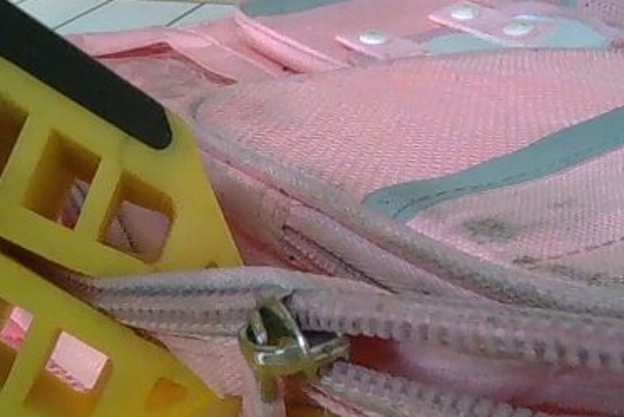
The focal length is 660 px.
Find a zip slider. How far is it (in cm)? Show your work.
Position in the image: (276, 349)
Endpoints: (269, 299), (312, 381)
Size in the image = sqrt((312 - 269)^2 + (381 - 299)^2) = 93 px
Actual size ≈ 1.0 cm
Distance from the camera = focal length * actual size / size in the image = 660 * 1.0 / 93 = 7.1 cm
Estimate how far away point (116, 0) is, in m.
0.610
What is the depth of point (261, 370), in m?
0.073
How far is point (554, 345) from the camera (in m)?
0.065
